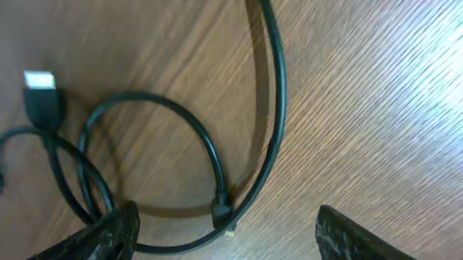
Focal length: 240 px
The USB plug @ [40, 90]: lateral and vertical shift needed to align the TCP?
left: 12.8 cm / up: 3.0 cm
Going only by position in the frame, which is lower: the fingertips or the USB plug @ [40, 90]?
the fingertips
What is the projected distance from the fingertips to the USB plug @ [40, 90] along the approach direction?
8.0 cm
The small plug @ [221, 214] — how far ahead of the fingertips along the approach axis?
4.8 cm
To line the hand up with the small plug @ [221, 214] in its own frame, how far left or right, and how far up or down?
left: 0.5 cm / down: 4.6 cm
